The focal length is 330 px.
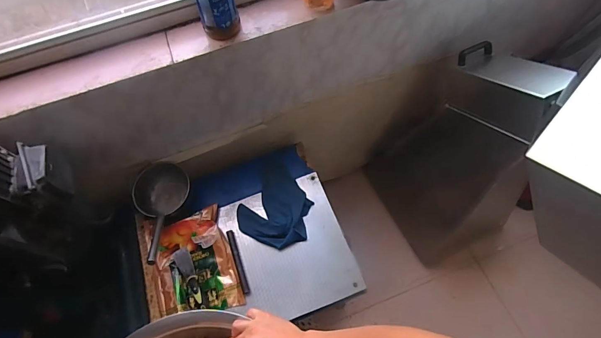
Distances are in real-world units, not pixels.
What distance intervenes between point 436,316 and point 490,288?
23.6cm

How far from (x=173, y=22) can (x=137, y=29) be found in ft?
0.274

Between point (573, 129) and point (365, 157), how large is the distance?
2.954 ft

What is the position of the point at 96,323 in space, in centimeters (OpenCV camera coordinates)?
(-52.6, 39.5, 85.1)

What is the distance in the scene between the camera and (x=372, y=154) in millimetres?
1405

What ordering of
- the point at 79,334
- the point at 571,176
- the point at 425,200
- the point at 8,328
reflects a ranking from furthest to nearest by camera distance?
the point at 425,200, the point at 79,334, the point at 8,328, the point at 571,176

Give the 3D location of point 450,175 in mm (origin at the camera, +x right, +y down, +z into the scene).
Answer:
(549, 20, 1245)

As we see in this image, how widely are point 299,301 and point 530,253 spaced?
0.988 meters

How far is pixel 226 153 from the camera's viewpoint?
1.001m

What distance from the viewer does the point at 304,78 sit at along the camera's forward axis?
36.69 inches

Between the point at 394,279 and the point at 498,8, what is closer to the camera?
the point at 498,8

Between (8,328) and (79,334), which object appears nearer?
(8,328)

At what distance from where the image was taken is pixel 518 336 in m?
1.227

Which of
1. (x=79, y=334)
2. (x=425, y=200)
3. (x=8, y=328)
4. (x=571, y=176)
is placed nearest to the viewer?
(x=571, y=176)

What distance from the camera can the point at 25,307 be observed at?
26.65 inches

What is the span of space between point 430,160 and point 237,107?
2.511ft

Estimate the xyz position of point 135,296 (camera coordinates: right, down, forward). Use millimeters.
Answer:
(-446, 344, 895)

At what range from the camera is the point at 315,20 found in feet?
2.506

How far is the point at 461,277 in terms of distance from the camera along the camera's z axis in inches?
52.86

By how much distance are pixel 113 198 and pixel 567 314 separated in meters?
1.603

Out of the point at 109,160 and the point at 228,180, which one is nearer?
the point at 109,160

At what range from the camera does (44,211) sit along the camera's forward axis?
0.604 m

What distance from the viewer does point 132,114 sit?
2.646 ft
